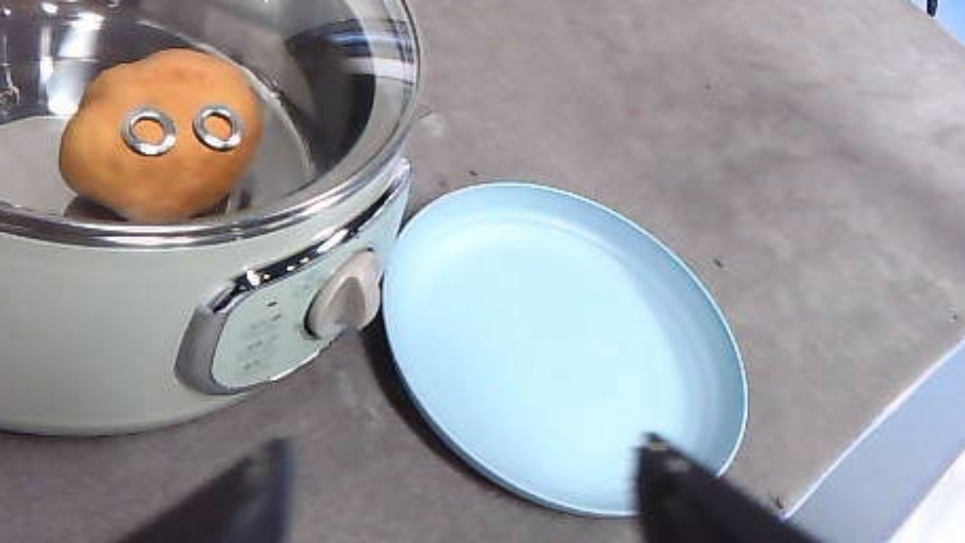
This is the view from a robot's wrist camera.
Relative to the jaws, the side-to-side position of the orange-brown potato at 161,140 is 11.4 cm left.
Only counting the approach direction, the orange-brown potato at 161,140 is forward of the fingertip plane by 23.9 cm.
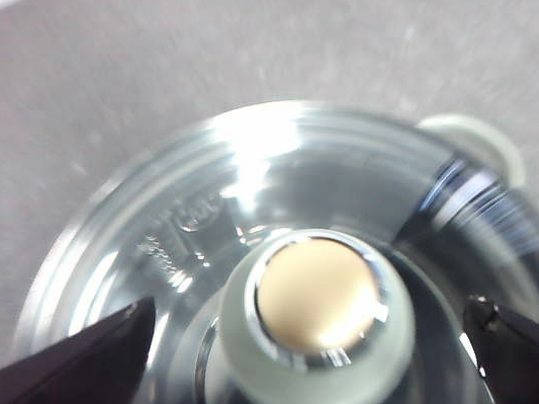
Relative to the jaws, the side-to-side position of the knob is 0.3 cm right.
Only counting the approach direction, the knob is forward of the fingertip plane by 1.0 cm.
